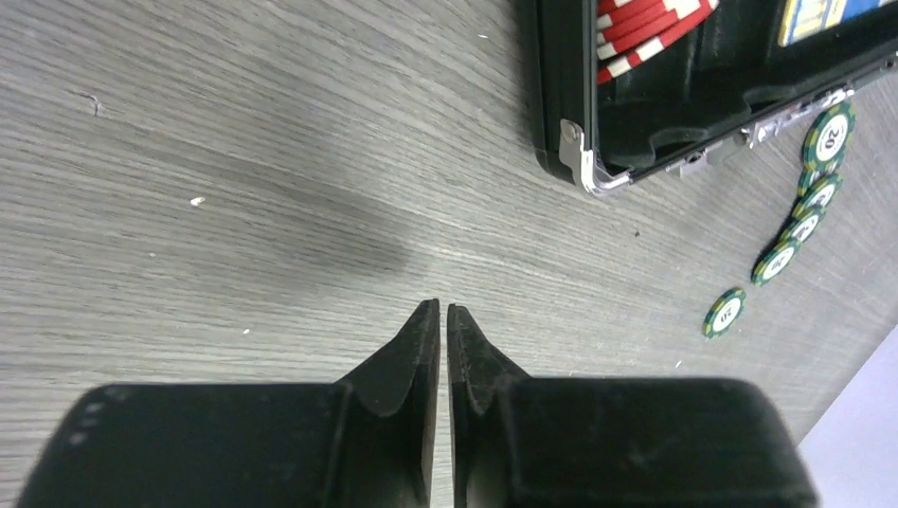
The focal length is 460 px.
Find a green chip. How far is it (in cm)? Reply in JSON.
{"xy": [724, 312], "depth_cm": 30.9}
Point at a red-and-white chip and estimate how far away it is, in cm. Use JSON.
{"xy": [659, 42], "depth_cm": 11.7}
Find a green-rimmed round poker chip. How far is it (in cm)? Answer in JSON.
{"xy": [827, 138], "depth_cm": 26.4}
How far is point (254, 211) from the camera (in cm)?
12.9
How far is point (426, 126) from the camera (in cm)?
14.2
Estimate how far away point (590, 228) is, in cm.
20.4
